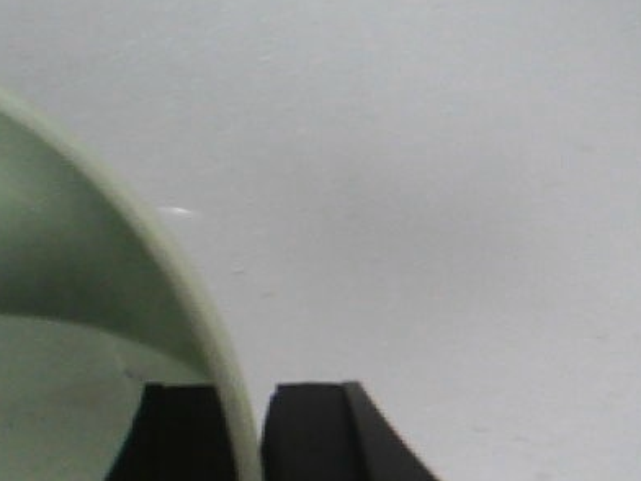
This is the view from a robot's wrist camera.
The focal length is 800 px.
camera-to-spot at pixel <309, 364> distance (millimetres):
218
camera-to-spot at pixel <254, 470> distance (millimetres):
94
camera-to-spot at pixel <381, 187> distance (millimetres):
221
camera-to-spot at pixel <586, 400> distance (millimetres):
217
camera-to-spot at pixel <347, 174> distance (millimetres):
222
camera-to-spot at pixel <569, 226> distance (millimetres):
220
